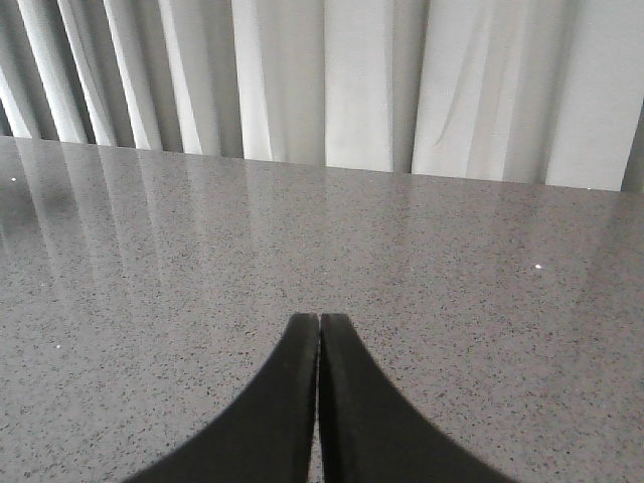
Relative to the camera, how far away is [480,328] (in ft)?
1.471

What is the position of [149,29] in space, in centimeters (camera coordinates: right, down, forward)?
(-25.3, -29.9, 74.6)

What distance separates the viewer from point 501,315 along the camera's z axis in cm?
46.3

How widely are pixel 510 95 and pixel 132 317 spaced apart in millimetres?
534

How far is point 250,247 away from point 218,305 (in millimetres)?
105

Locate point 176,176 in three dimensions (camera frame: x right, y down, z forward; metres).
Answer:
(-0.212, -0.080, 0.743)

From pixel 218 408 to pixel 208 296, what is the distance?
0.140 meters

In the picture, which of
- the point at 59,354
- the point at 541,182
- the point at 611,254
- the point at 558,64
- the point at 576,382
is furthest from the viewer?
the point at 541,182

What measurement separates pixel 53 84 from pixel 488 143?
2.239ft

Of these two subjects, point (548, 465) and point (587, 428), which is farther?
point (587, 428)

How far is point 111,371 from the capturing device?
0.412 meters

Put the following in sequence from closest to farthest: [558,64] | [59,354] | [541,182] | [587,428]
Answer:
1. [587,428]
2. [59,354]
3. [558,64]
4. [541,182]

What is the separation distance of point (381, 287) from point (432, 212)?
0.176 metres

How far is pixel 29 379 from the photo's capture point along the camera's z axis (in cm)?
40.5

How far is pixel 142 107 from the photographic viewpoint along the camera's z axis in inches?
31.43

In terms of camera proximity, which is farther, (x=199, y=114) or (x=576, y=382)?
(x=199, y=114)

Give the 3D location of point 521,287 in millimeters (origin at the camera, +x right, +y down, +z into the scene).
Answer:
(204, 58, 500)

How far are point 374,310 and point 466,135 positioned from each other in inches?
13.15

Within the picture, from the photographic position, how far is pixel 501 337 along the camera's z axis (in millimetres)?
438

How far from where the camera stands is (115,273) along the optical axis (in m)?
0.531

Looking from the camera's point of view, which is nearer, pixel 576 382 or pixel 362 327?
pixel 576 382

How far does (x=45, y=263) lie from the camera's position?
1.806ft

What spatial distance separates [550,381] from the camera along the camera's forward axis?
1.292 feet
